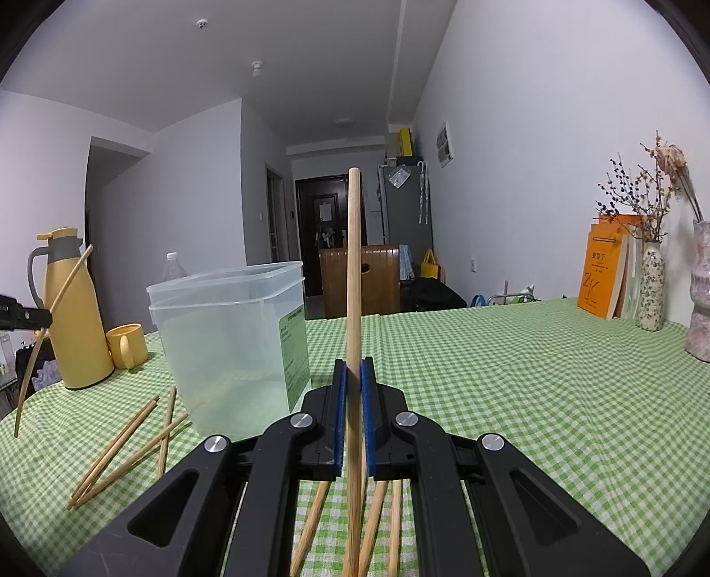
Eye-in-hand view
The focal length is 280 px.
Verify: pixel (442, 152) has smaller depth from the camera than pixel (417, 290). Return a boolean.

false

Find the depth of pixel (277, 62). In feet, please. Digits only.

6

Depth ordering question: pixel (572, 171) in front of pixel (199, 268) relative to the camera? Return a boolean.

true

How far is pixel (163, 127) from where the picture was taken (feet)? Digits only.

8

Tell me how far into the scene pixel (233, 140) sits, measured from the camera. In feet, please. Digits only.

8

